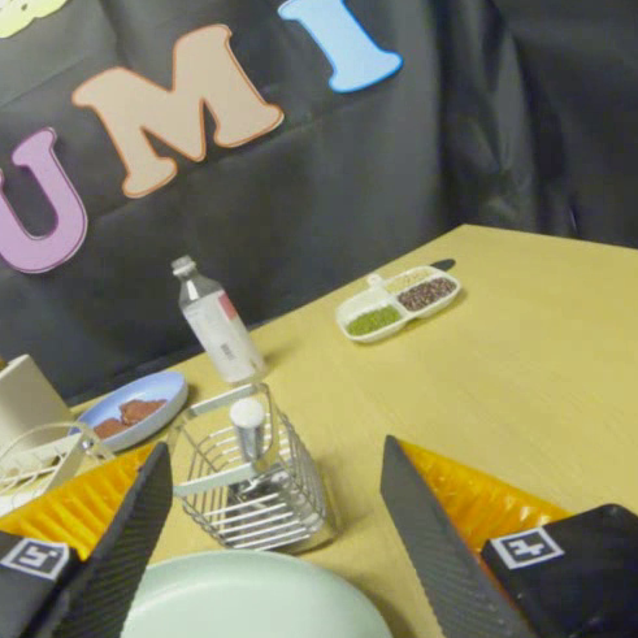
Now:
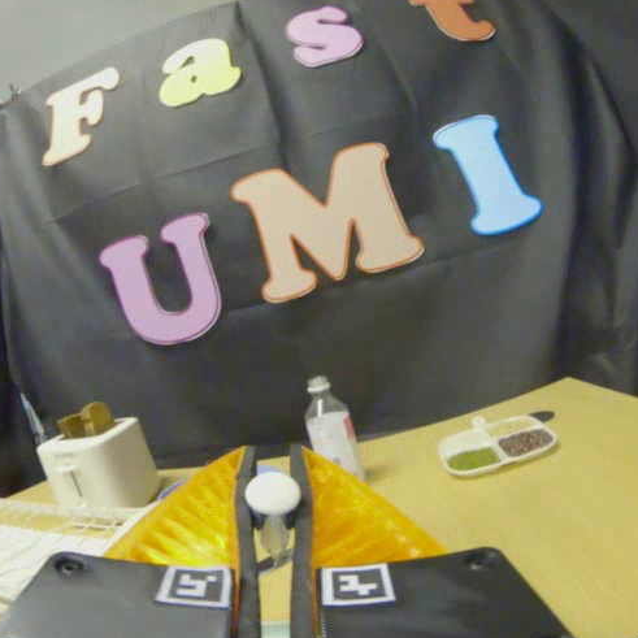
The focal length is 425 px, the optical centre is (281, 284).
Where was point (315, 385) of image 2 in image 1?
[179, 266]
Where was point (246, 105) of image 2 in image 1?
[79, 18]
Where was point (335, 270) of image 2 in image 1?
[194, 152]
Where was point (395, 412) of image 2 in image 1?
[291, 288]
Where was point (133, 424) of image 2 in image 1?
[24, 361]
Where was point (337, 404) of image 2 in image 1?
[211, 285]
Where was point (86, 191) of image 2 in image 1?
out of view
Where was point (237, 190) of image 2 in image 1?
[78, 96]
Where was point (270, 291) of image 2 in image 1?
[131, 187]
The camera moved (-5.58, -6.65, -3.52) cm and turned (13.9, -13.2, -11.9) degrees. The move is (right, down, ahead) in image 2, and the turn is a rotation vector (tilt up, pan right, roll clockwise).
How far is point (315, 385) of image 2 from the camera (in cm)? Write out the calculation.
Match in image 1: (179, 266)
Lens distortion: too large to triangulate
Depth ≈ 54.4 cm
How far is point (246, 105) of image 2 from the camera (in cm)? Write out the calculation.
Match in image 1: (79, 18)
Lens distortion: too large to triangulate
Depth ≈ 94.1 cm
